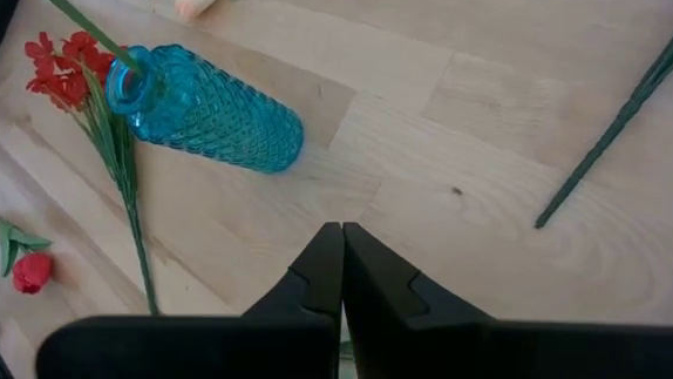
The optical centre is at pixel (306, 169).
### Estimate the offset from the camera to the red flower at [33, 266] in cm, expressed along x right, y down, z forward.
(-28.4, 9.9, 38.8)

### What are the coordinates, in cm, of the teal vase in a camera-centered frame with axes x right, y down, z forward?
(-5.8, -3.1, 19.2)

